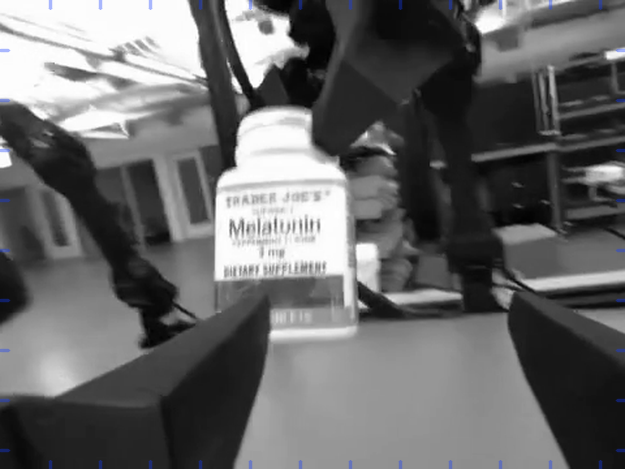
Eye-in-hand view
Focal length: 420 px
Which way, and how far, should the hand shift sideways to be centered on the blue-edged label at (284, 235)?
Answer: 3.2 centimetres to the left
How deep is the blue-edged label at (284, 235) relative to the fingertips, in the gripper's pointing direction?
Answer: 3.4 centimetres
